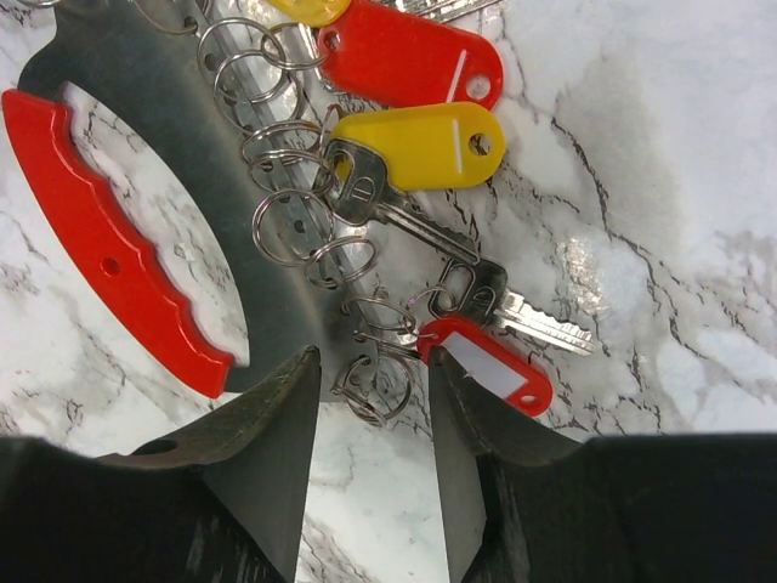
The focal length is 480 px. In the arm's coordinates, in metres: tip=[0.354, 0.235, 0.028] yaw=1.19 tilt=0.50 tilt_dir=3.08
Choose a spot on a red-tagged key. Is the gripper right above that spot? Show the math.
Red-tagged key: at (392, 57)
Spot straight below the gripper: (380, 338)
Error right in the image ~ 0.007 m
Error up in the image ~ 0.085 m
Image right, in the arm's axes = (cos(yaw), sin(yaw)) = (cos(1.19), sin(1.19)) = (0.372, 0.928)
Image up, in the arm's axes = (-sin(yaw), cos(yaw)) = (-0.928, 0.372)
Move = error right * image right + error up * image up = 0.007 * (0.372, 0.928) + 0.085 * (-0.928, 0.372) = (-0.076, 0.038) m
Goal = tip + move = (0.354, 0.235) + (-0.076, 0.038) = (0.278, 0.273) m
Distance to move = sqrt((-0.076)**2 + 0.038**2) = 0.085 m
Lined up (within 0.02 m)? 0.085 >= 0.02, so no
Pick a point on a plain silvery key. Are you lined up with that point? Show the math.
Plain silvery key: at (489, 304)
Spot straight below the gripper: (380, 338)
Error right in the image ~ 0.036 m
Error up in the image ~ 0.015 m
Image right, in the arm's axes = (cos(yaw), sin(yaw)) = (cos(1.19), sin(1.19)) = (0.372, 0.928)
Image up, in the arm's axes = (-sin(yaw), cos(yaw)) = (-0.928, 0.372)
Move = error right * image right + error up * image up = 0.036 * (0.372, 0.928) + 0.015 * (-0.928, 0.372) = (-0.001, 0.039) m
Goal = tip + move = (0.354, 0.235) + (-0.001, 0.039) = (0.353, 0.274) m
Distance to move = sqrt((-0.001)**2 + 0.039**2) = 0.039 m
Lined up (within 0.02 m)? 0.039 >= 0.02, so no
